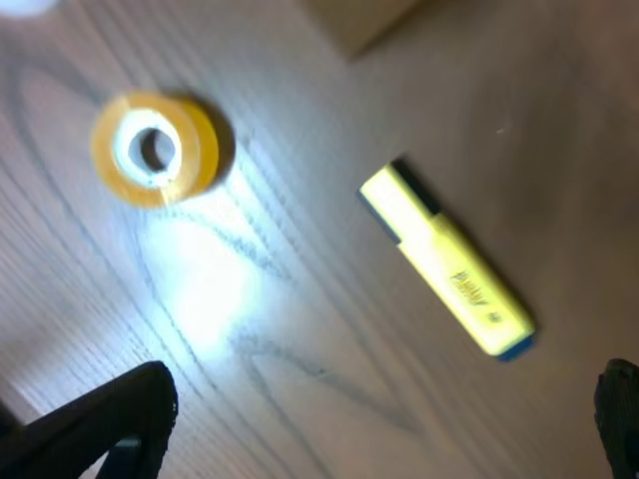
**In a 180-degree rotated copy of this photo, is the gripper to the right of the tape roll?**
no

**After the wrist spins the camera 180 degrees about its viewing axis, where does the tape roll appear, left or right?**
right

